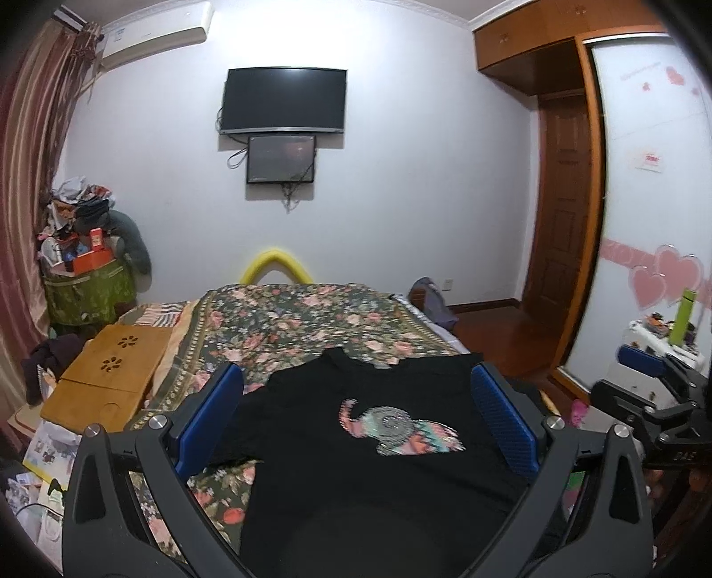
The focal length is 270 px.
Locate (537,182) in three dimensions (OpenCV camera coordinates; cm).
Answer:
(161.8, -94.8, 192.7)

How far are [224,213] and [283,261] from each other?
0.479 meters

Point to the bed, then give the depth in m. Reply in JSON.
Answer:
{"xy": [289, 320], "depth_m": 0.836}

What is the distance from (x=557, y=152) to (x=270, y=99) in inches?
87.77

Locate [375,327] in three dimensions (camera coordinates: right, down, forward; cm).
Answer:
(5.8, 12.1, 84.0)

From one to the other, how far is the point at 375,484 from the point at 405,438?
0.125 meters

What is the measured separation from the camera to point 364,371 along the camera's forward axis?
507mm

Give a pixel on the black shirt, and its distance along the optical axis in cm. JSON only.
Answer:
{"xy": [356, 449], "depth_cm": 31.8}

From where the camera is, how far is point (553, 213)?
1815 millimetres

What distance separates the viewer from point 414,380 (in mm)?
501

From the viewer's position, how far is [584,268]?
40.68 inches

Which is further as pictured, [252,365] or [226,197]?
[226,197]

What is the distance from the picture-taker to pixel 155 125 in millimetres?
1130

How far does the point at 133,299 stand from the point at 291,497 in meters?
1.862

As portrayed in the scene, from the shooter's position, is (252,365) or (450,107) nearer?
(252,365)

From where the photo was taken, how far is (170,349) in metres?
0.638

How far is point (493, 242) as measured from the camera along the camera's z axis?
82.42 inches

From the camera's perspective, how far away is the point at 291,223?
161.0 centimetres
